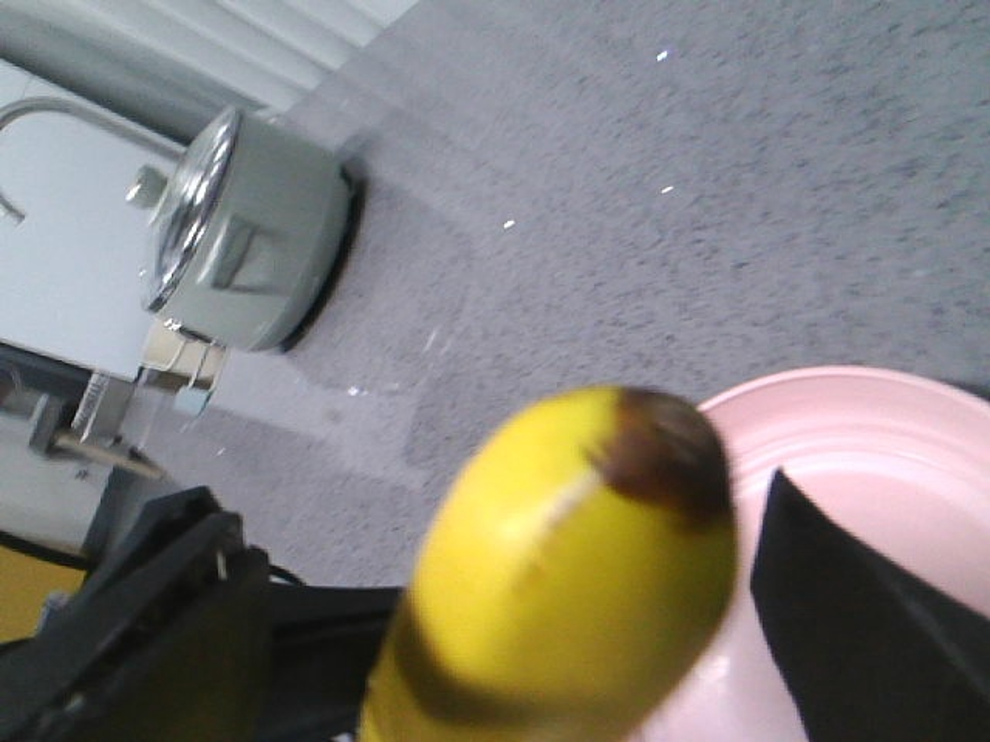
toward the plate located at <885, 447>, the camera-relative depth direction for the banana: farther
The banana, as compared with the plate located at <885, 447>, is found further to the left in the image.
